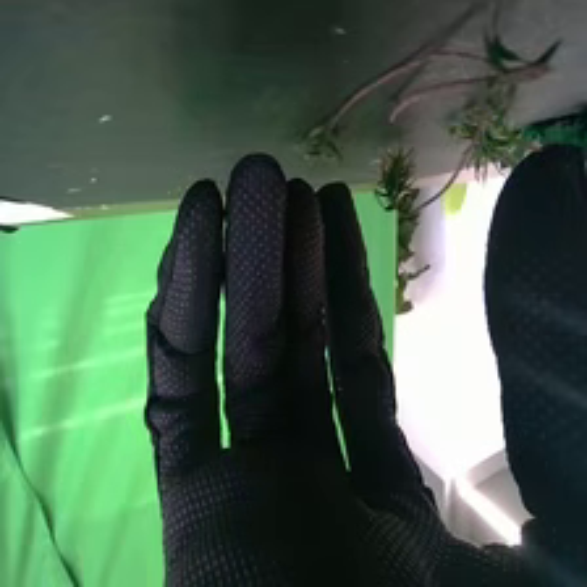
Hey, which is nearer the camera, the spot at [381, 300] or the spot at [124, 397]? spot at [124, 397]
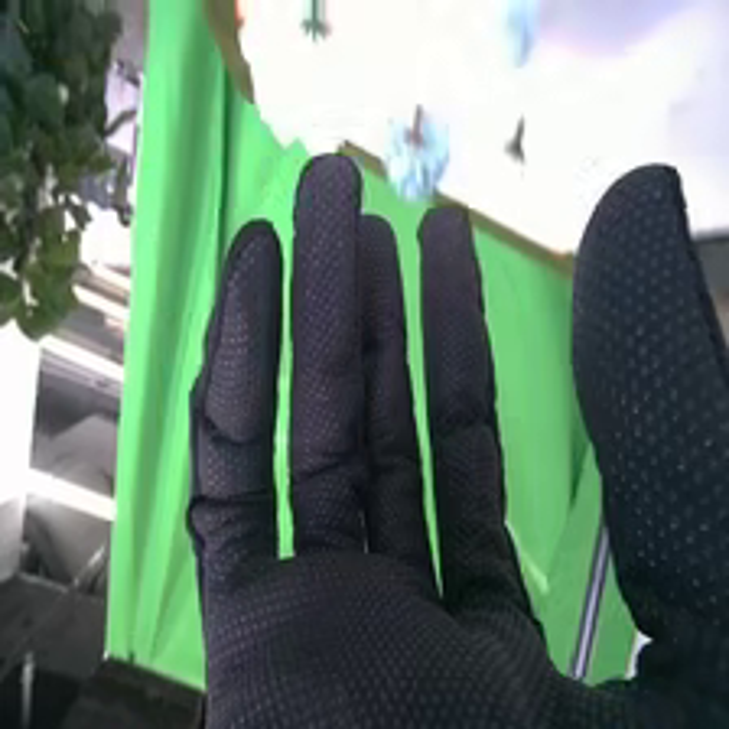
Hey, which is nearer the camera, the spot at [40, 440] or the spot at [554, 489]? spot at [554, 489]
